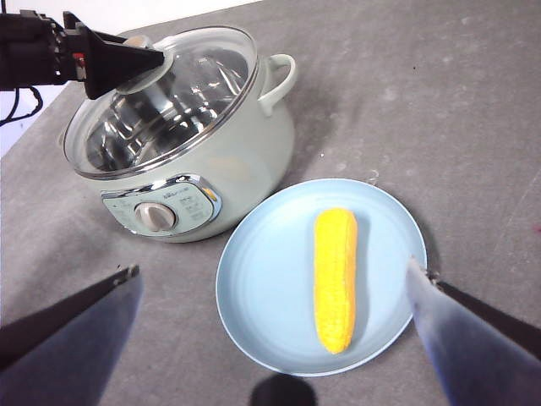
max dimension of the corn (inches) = 5.2
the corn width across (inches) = 1.4
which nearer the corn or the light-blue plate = corn
